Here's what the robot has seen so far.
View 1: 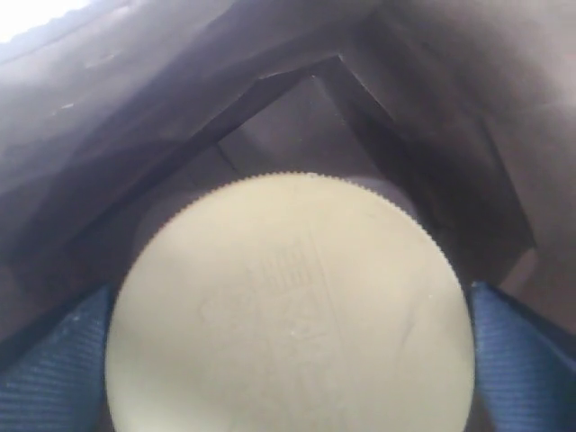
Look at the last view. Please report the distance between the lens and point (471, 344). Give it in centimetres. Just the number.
9.4
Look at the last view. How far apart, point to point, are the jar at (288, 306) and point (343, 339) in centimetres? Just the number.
1.3
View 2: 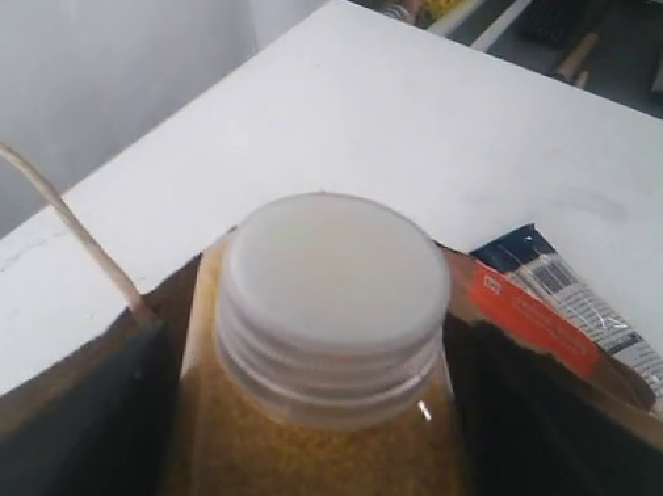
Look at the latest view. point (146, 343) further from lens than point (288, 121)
no
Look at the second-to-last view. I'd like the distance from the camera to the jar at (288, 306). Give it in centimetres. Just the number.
9.0
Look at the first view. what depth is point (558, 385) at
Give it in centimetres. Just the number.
6.8
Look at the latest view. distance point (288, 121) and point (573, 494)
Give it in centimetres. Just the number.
59.6
